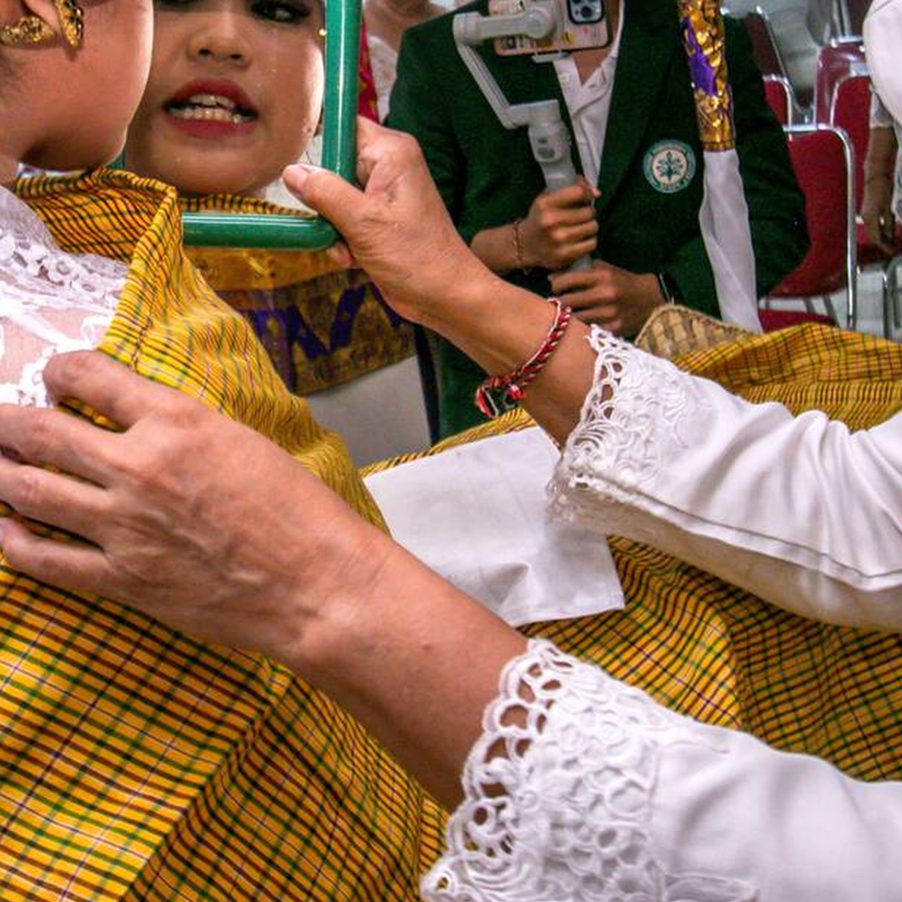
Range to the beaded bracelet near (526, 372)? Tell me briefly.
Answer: Roughly 1153 mm from the viewpoint.
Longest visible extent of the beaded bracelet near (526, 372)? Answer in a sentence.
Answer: I'd say 76 mm.
